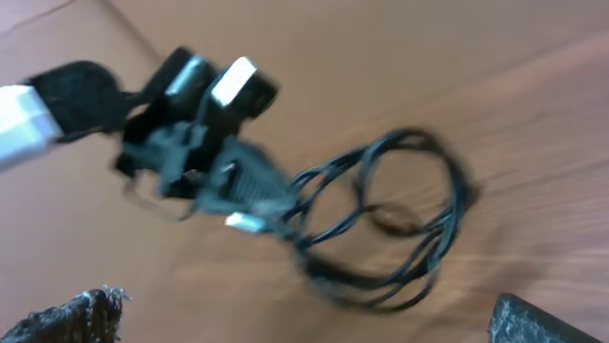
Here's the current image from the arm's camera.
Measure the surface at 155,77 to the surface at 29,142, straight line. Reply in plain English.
Around 124 mm, point to point.
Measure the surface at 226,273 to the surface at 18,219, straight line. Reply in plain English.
Around 479 mm, point to point.
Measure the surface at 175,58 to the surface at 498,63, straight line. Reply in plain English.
Around 522 mm, point to point.
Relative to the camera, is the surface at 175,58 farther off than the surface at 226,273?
Nope
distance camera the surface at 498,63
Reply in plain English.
The camera is 628 mm from the surface at 498,63.
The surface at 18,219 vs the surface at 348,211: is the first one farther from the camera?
Yep
